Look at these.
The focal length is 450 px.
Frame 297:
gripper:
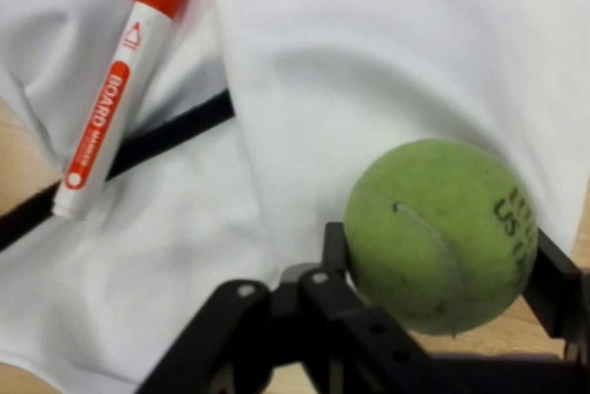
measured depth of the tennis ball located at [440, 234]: 119 mm
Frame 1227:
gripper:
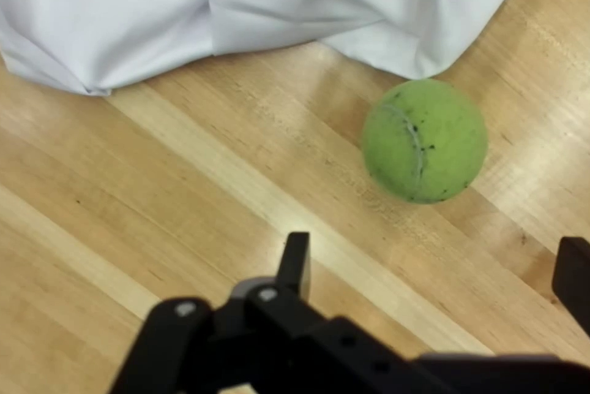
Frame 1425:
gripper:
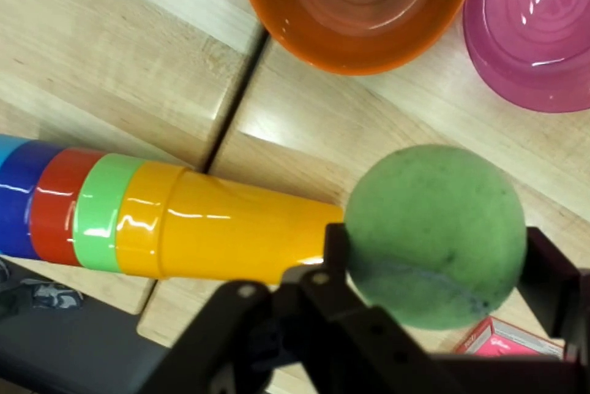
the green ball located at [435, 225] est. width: 55 mm
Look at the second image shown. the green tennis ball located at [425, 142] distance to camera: 202 mm
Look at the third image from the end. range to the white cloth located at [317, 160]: 191 mm
